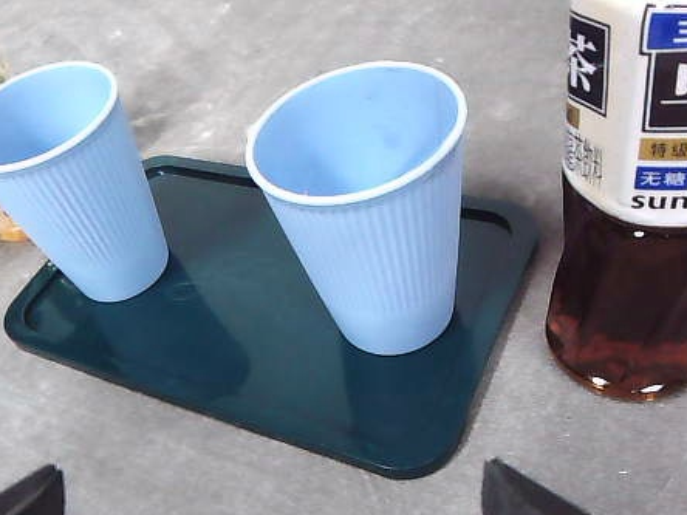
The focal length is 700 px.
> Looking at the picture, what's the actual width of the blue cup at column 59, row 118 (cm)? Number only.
7.4
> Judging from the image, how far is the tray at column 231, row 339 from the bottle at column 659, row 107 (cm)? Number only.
22.5
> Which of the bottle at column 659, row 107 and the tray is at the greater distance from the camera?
tray
